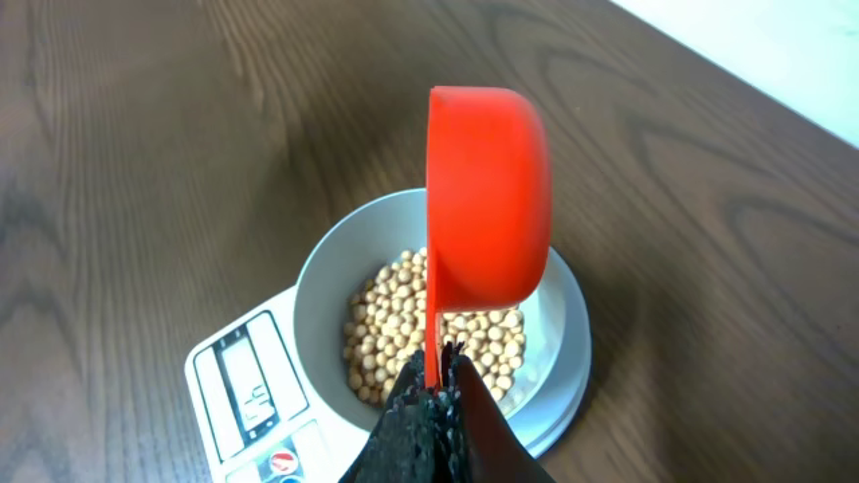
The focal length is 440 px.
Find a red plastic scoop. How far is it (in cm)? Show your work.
Position in the image: (487, 158)
Endpoints: (429, 237), (548, 238)
Span in the image = √((548 − 429)² + (238 − 237)²) = 119 px
Actual span ≈ 2.8 cm
Depth = focal length × actual span ÷ span in the image = 440 × 2.8 ÷ 119 = 10.4 cm
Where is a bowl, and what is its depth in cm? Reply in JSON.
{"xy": [383, 228], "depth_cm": 23.0}
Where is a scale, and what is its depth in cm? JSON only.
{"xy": [278, 440], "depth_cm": 22.7}
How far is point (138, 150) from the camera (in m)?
0.387
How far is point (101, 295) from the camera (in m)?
0.310
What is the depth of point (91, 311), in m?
0.304
